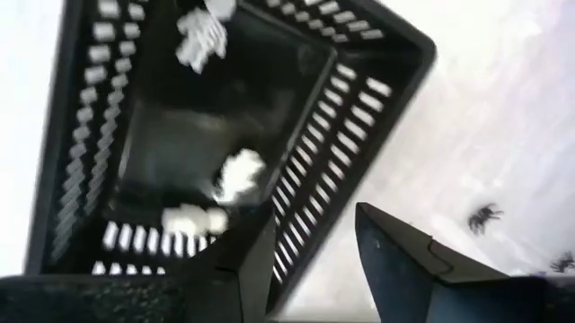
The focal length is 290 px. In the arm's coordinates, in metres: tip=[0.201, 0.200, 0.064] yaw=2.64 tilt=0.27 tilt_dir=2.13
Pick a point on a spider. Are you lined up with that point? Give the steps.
Spider: at (485, 217)
Where the gripper would land: (282, 148)
Offset right in the picture: about 0.196 m
Offset up in the picture: about -0.101 m
Picture right, in the arm's axes = (cos(yaw), sin(yaw)) = (cos(2.64), sin(2.64)) = (-0.877, 0.481)
Picture up, in the arm's axes = (-sin(yaw), cos(yaw)) = (-0.481, -0.877)
Move = offset right * picture right + offset up * picture up = 0.196 * (-0.877, 0.481) + (-0.101) * (-0.481, -0.877) = (-0.123, 0.183) m
New position = tip + move = (0.201, 0.200) + (-0.123, 0.183) = (0.078, 0.383) m
Distance to move = sqrt((-0.123)^2 + 0.183^2) = 0.220 m
Lined up (within 0.02 m)? 0.220 >= 0.02, so no
